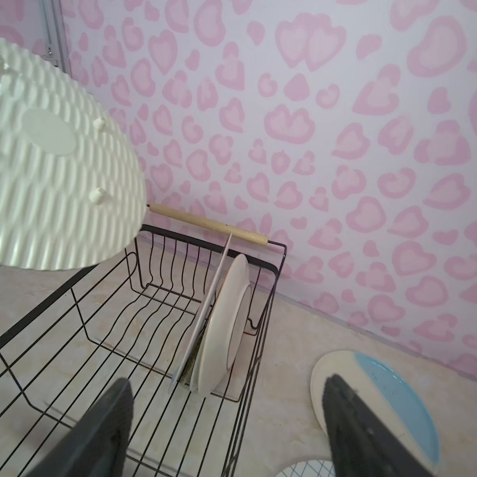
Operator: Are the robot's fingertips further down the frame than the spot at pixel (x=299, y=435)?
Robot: No.
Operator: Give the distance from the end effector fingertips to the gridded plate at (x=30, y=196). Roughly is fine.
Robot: The gridded plate at (x=30, y=196) sits 15 cm from the gripper's fingertips.
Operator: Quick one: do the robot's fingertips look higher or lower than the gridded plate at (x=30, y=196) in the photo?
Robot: In the photo, the robot's fingertips appear lower than the gridded plate at (x=30, y=196).
